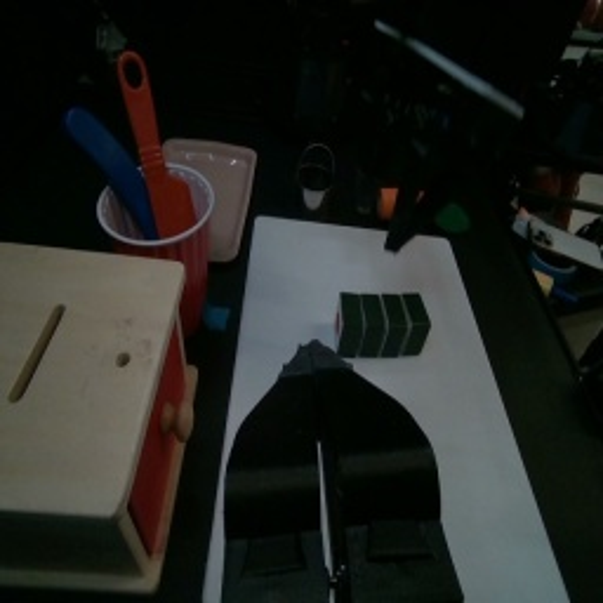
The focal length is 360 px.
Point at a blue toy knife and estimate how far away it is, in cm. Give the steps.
Position in the image: (104, 154)
Edge pixels: (106, 178), (131, 160)
Apparent size = √((131 − 106)² + (178 − 160)²) = 31 px
Real size ≈ 2.5 cm
Distance = focal length × real size / apparent size = 360 × 2.5 / 31 = 29.0 cm
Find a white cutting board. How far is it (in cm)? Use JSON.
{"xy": [484, 448], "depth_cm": 32.4}
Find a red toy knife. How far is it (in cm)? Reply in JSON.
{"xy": [137, 118], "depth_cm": 31.1}
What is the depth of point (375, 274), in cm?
45.0
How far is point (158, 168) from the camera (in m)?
0.327
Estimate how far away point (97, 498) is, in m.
0.165
